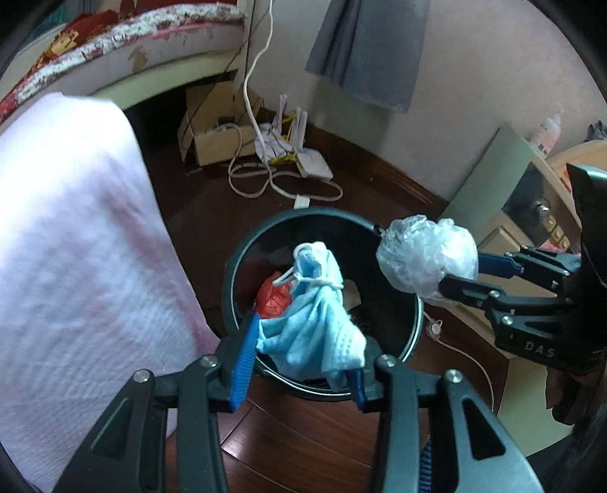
Along the camera's viewing axis, the surface at column 355, row 77 is 17 inches out.
Along the camera's viewing axis, the surface at column 314, row 116 is 30 inches out.
Along the camera's viewing axis, the surface at column 220, row 241 is 22 inches out.
Along the camera's viewing axis, the surface at column 382, row 376 is 3 inches out.
Along the camera's viewing axis, the surface at column 313, row 215 is 12 inches out.
Along the camera's viewing axis, the surface at column 264, row 79 is 28 inches out.
